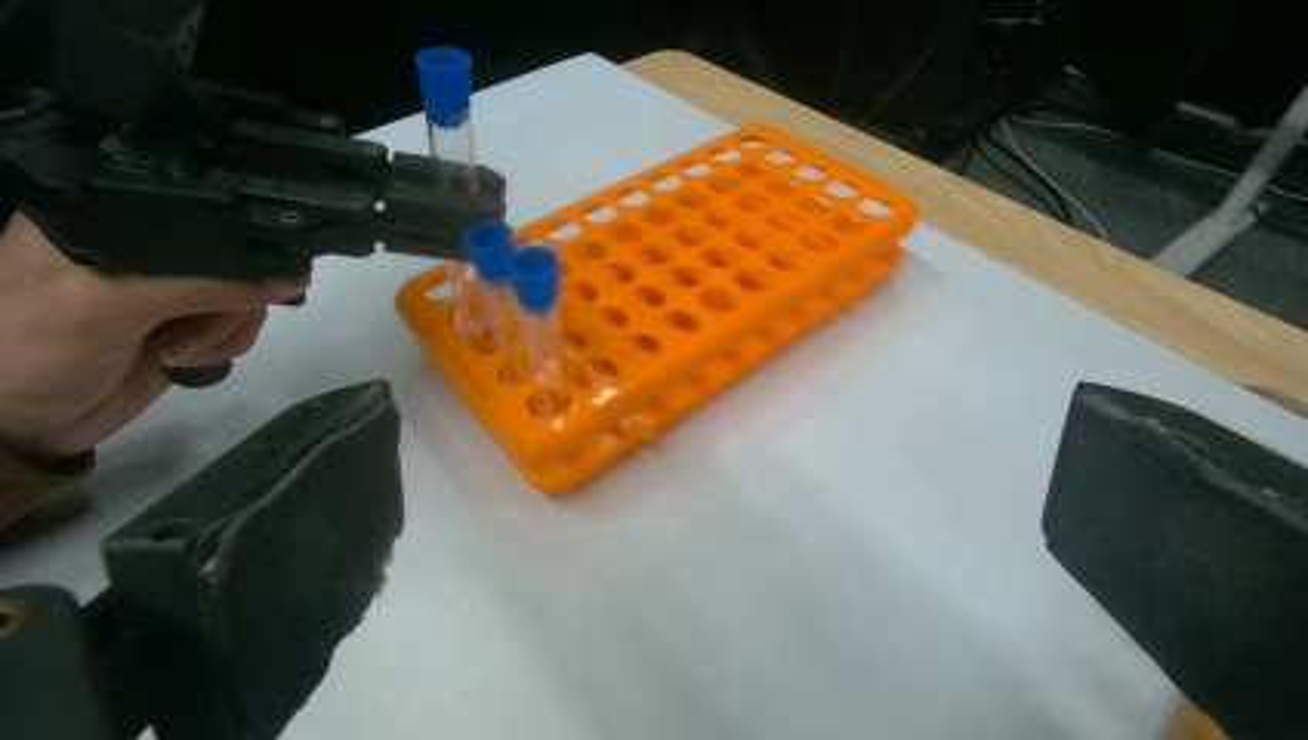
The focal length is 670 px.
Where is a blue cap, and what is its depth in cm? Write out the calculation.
Location: (532, 257)
Edges: (536, 245), (536, 312)
Apparent size = 312 - 245 = 67 px
Real size ≈ 2.2 cm
Distance = focal length * real size / apparent size = 670 * 2.2 / 67 = 22.0 cm
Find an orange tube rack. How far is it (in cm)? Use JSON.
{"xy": [732, 242], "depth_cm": 32.9}
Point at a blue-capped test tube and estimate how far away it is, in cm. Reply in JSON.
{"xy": [488, 238], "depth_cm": 22.8}
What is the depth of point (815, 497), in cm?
28.4
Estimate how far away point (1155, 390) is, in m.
0.319
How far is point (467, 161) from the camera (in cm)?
22.4
